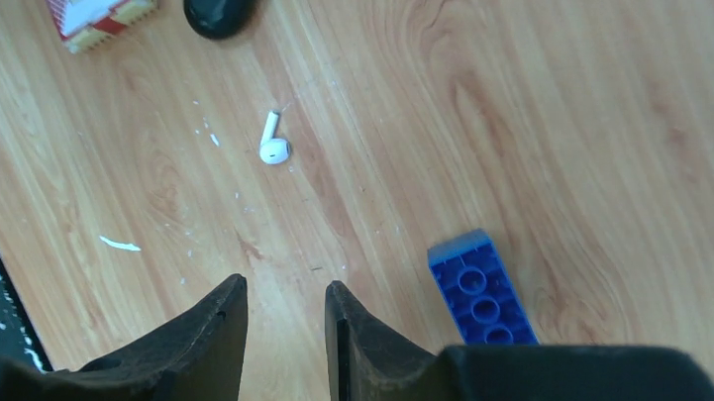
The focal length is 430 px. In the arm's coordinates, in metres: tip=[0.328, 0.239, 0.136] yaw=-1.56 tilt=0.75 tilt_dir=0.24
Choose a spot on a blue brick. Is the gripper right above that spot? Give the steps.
Blue brick: pixel (464, 262)
Going straight down, the gripper lands at: (334, 236)
Gap right in the picture ≈ 0.071 m
Gap up in the picture ≈ -0.006 m
Picture right, in the arm's axes = (cos(yaw), sin(yaw)) = (cos(-1.56), sin(-1.56)) = (0.011, -1.000)
Picture up, in the arm's axes = (-sin(yaw), cos(yaw)) = (1.000, 0.011)
Move = gap right × picture right + gap up × picture up = 0.071 × (0.011, -1.000) + (-0.006) × (1.000, 0.011) = (-0.005, -0.071) m
Goal = tip + move = (0.328, 0.239) + (-0.005, -0.071) = (0.323, 0.168) m
Distance to move = √((-0.005)² + (-0.071)²) = 0.071 m
Lined up (within 0.02 m)? 0.071 ≥ 0.02, so no
